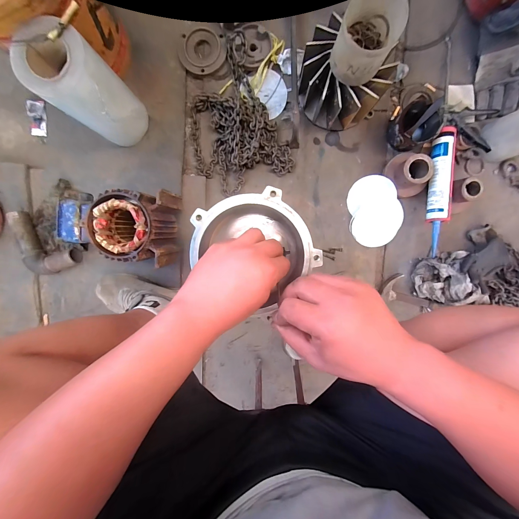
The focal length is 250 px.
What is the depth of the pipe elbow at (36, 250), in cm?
69.5
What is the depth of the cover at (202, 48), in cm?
65.9
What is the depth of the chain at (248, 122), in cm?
65.9
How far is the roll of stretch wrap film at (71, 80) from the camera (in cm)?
57.4
